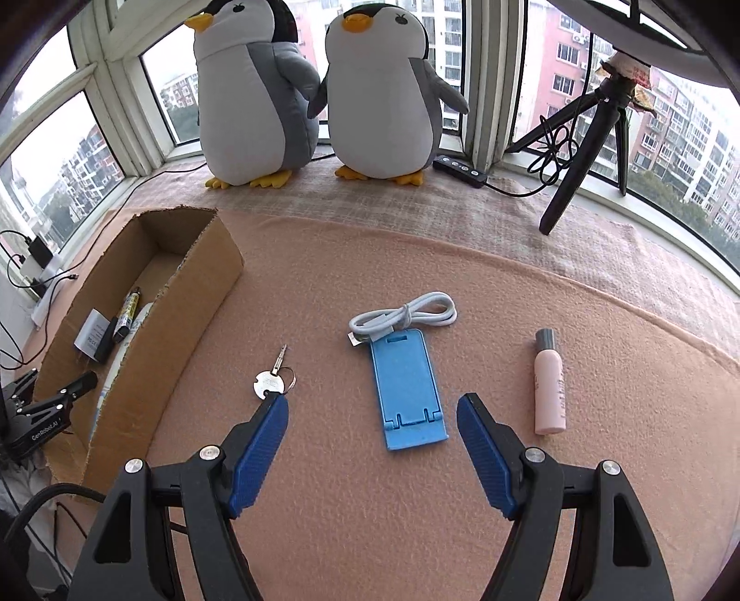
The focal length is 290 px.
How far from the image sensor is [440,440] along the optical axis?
155mm

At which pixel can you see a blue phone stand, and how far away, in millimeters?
(410, 388), 172 millimeters

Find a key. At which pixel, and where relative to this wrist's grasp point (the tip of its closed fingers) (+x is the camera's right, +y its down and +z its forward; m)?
(273, 377), offset (-0.068, 0.002, 0.055)

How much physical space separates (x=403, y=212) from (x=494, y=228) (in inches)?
3.62

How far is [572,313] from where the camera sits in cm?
19.3

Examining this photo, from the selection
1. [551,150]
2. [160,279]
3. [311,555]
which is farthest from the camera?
[160,279]

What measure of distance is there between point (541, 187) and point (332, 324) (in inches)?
10.09

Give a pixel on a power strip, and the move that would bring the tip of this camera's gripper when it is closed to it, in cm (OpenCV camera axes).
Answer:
(460, 171), offset (10.4, -21.2, 16.2)

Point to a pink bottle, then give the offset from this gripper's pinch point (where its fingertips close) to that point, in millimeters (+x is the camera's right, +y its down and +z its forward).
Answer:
(549, 383), offset (110, 3, 21)

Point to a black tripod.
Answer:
(588, 138)

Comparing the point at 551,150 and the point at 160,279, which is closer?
the point at 551,150

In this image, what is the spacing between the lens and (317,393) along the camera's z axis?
18.0 cm

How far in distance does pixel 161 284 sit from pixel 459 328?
0.964 ft

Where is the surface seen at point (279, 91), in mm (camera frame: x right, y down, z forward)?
(-106, -263, 236)

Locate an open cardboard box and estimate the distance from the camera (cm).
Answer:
(199, 286), 18.8 cm

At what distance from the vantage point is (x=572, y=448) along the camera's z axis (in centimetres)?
14.1

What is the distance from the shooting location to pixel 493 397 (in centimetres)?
16.8

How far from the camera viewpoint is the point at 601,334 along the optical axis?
0.180 meters

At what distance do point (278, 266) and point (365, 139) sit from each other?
0.161 meters

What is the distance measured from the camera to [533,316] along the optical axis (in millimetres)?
195

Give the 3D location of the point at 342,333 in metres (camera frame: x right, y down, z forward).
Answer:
(-0.020, 0.009, 0.202)

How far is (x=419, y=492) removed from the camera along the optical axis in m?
0.143

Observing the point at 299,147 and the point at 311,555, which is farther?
the point at 299,147
